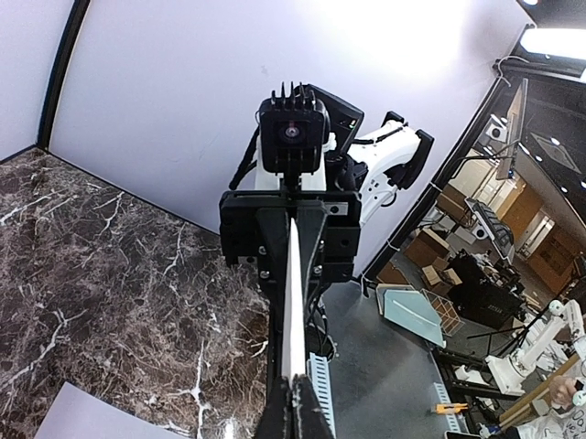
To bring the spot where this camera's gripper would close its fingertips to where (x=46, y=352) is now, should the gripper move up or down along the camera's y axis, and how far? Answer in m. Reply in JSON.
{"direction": "down", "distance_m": 0.122}

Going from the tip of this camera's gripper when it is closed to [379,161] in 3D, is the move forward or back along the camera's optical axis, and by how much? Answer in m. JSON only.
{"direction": "forward", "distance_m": 0.299}

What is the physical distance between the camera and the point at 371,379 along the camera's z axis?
1.909 ft

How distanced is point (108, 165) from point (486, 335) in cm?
372.3

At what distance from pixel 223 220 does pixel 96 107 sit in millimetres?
699

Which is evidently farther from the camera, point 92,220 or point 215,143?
point 215,143

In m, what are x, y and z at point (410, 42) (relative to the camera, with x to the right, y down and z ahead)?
(0.285, -0.406, 0.598)

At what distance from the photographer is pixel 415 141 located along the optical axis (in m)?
0.460

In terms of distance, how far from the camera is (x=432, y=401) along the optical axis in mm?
597

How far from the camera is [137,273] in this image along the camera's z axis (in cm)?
52.0

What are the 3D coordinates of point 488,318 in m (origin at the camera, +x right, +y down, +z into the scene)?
(2.360, 1.138, 3.007)

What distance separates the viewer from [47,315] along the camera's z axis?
0.352 metres

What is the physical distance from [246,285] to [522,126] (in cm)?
68.1

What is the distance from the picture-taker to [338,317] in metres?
0.711

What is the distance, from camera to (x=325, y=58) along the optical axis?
2.052 ft

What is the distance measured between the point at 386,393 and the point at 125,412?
49.7 cm

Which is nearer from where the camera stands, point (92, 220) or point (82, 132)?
point (92, 220)

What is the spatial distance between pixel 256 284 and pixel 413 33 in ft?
2.207

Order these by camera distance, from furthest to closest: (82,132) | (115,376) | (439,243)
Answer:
(439,243), (82,132), (115,376)

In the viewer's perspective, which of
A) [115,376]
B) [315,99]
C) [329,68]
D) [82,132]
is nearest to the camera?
[315,99]

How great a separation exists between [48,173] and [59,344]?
0.447 meters

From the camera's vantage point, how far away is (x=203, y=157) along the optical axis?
0.734 metres

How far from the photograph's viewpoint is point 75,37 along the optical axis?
57.2 centimetres

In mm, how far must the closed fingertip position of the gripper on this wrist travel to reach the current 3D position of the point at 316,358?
523

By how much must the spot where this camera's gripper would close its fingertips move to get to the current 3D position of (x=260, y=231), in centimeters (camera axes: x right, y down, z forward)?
(-1.8, -4.7, 10.1)

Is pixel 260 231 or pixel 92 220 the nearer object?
pixel 260 231

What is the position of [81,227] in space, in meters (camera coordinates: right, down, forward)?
(-0.399, 0.013, 0.526)
